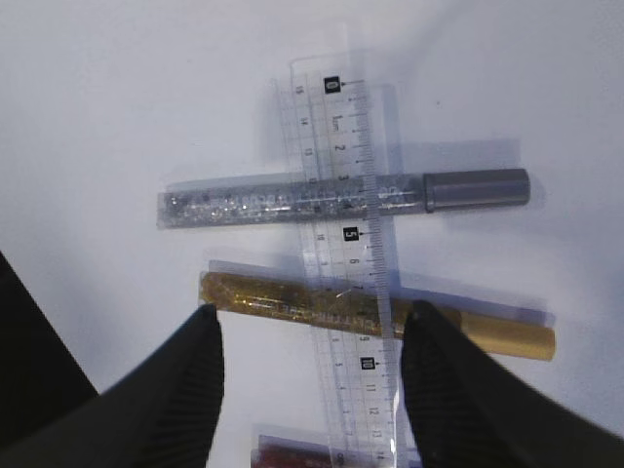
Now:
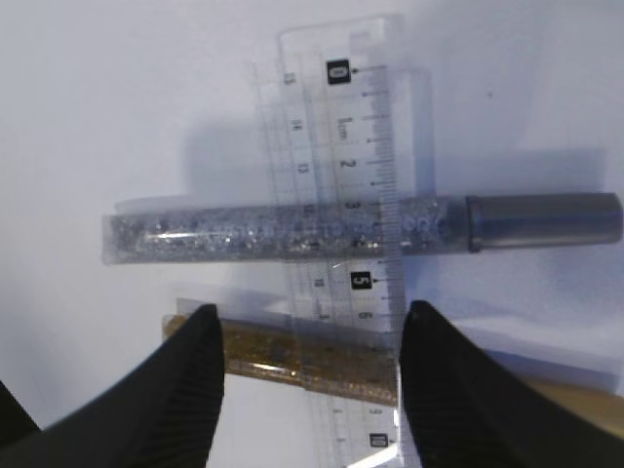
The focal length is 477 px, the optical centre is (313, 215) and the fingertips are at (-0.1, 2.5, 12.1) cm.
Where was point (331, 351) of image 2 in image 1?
[330, 291]
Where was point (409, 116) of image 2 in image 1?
[382, 115]
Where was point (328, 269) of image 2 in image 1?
[327, 226]
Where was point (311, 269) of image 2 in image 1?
[314, 227]
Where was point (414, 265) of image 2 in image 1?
[388, 222]
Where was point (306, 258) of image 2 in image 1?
[311, 219]
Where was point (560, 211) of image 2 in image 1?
[487, 179]
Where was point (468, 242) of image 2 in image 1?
[425, 204]
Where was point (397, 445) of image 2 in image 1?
[381, 366]
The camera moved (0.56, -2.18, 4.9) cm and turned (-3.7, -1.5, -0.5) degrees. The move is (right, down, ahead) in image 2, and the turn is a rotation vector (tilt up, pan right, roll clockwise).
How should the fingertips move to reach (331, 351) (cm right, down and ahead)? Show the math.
Same point in image 1: (330, 291)
Lens distortion: small
Without the rotation = (330, 291) rotated by (3.7, 1.5, 0.5) degrees = (342, 260)
Disparity in y = 260 − 351 = -91 px
Pixels from centre = 260 − 215 = 45 px
Depth = (focal length × move down − pixels from centre × move ahead) ÷ disparity = (477 × (-2.18) − 45 × 4.9) ÷ (-91) = (-1039.86 − 220.5) ÷ (-91) = -1260.36 ÷ (-91) = 13.9 cm
Right of the camera = (x − centre x) × depth ÷ focal length = (331 − 313) × 13.9 ÷ 477 = 0.5 cm
Down from the camera = (y − centre y) × depth ÷ focal length = (351 − 215) × 13.9 ÷ 477 = 4.0 cm
From the fingertips = (right, down, depth) − fingertips = (0.5, 4.0, 13.9) − (-0.1, 2.5, 12.1) = (0.6, 1.5, 1.8) cm
Would the fingertips close on that exact spot? no
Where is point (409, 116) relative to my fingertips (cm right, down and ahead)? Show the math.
Same point in image 1: (382, 115)
Lens distortion: small
Without the rotation = (382, 115) rotated by (3.7, 1.5, 0.5) degrees = (397, 83)
Disparity in y = 83 − 116 = -33 px
Pixels from centre = 83 − 215 = -132 px
Depth = (focal length × move down − pixels from centre × move ahead) ÷ disparity = (477 × (-2.18) − (-132) × 4.9) ÷ (-33) = (-1039.86 − (-646.8)) ÷ (-33) = -393.06 ÷ (-33) = 11.9 cm
Right of the camera = (x − centre x) × depth ÷ focal length = (409 − 313) × 11.9 ÷ 477 = 2.4 cm
Down from the camera = (y − centre y) × depth ÷ focal length = (116 − 215) × 11.9 ÷ 477 = -2.5 cm
From the fingertips = (right, down, depth) − fingertips = (2.4, -2.5, 11.9) − (-0.1, 2.5, 12.1) = (2.5, -5.0, -0.2) cm
Would the fingertips close on that exact spot? no
